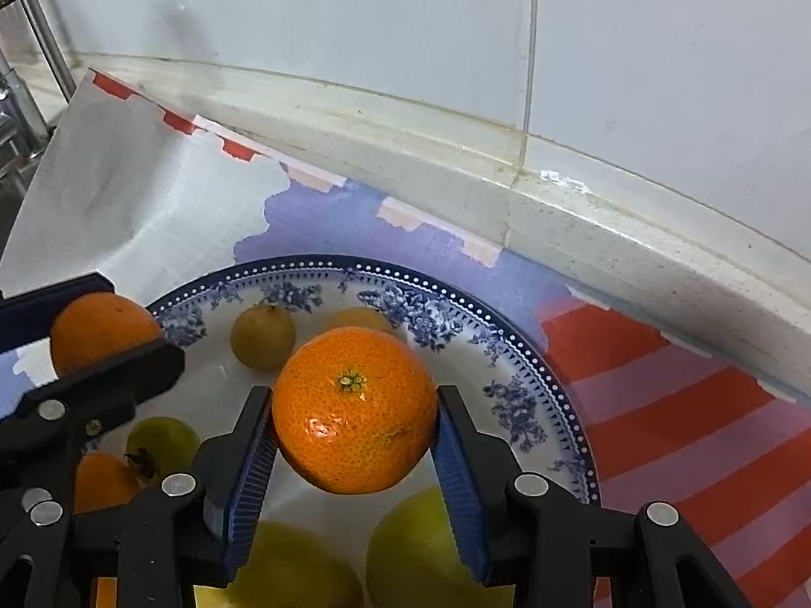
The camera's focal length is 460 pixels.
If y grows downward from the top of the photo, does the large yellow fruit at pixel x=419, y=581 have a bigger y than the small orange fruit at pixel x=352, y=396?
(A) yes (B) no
A

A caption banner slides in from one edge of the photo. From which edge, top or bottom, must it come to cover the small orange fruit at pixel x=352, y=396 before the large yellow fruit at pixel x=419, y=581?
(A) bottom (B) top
B

